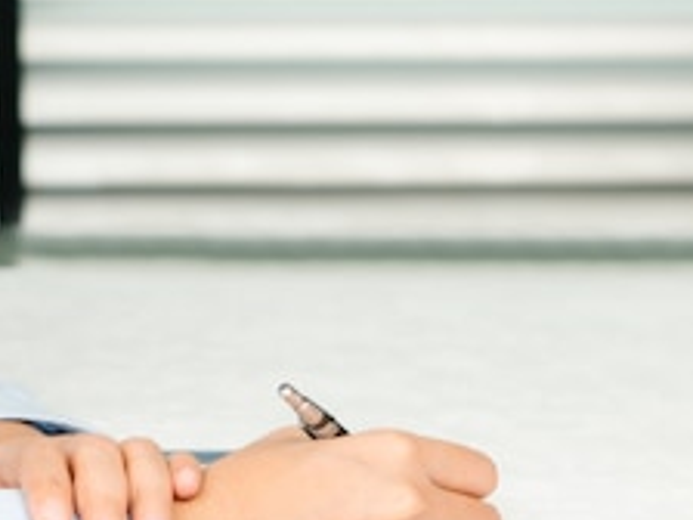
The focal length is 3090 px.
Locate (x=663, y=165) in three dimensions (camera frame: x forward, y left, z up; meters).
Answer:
(5.21, -0.54, 0.16)

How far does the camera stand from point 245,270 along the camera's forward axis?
4498 mm

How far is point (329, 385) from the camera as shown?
3400 millimetres

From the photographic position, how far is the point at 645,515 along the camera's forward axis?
8.56ft

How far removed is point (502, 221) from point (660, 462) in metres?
2.35

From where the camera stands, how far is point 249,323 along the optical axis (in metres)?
3.88

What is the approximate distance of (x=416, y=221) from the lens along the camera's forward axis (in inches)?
206

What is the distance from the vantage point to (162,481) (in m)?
1.92

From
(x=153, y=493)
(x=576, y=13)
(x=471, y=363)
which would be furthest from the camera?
(x=576, y=13)

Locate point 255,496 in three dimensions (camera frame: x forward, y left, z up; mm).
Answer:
(1946, 57, -148)

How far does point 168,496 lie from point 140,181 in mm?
3324

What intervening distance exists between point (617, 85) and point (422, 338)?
5.02ft

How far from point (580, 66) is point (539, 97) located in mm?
89

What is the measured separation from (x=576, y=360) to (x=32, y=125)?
6.05 feet

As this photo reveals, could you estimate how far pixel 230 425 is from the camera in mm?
3076

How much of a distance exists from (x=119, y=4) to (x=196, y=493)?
334 centimetres

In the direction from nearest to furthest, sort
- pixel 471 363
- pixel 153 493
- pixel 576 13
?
pixel 153 493 < pixel 471 363 < pixel 576 13

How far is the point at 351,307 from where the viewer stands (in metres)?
4.06

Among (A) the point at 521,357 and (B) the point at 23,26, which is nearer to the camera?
(A) the point at 521,357

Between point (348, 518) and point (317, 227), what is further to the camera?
point (317, 227)

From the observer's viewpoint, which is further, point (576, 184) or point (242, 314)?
point (576, 184)

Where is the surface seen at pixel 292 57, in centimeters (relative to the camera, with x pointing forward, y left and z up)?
(520, 9, 34)

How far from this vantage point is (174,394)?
3284mm
